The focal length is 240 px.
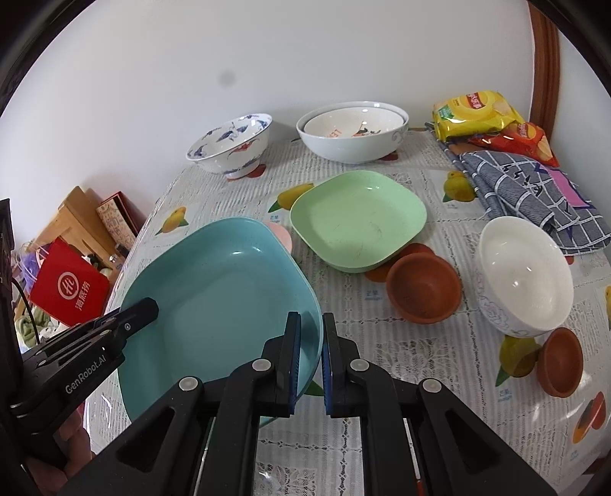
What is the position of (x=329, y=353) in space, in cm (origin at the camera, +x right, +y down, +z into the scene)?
(0.7, 3.5, 8.3)

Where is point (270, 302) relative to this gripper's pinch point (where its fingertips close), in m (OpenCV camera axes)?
(-0.025, -0.012, 0.008)

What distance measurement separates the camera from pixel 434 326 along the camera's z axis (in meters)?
0.193

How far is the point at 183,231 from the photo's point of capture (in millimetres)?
358

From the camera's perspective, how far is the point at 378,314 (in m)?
0.213

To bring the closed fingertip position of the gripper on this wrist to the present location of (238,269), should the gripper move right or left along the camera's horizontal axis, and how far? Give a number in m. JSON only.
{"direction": "left", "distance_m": 0.050}

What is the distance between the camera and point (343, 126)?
415 mm

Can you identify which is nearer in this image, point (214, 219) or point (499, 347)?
point (499, 347)

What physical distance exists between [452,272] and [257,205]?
0.901 ft

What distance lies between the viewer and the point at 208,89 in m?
0.384

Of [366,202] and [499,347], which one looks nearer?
[499,347]

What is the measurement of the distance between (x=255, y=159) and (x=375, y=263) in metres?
0.304

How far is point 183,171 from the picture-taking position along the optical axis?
0.519m

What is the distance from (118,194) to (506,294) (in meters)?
0.971

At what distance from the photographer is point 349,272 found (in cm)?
24.7

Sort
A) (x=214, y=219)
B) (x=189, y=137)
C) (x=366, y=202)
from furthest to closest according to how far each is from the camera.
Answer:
1. (x=189, y=137)
2. (x=214, y=219)
3. (x=366, y=202)

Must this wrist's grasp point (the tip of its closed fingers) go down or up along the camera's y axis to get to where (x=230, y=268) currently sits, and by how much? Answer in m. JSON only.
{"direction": "up", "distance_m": 0.031}

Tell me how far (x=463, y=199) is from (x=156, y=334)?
38.2 cm

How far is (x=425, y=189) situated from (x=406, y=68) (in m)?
0.301

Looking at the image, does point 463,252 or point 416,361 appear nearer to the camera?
point 416,361

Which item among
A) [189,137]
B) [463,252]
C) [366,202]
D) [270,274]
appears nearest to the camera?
[270,274]

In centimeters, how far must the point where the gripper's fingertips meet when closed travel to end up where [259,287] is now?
4.1

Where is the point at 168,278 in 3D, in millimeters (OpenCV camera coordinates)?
(-107, 14, 154)

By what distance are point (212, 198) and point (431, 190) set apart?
1.200 feet

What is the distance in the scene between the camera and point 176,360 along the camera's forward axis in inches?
5.16

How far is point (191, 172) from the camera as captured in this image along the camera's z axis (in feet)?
1.637

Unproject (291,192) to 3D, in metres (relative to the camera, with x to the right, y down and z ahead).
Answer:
(-0.028, -0.100, 0.337)
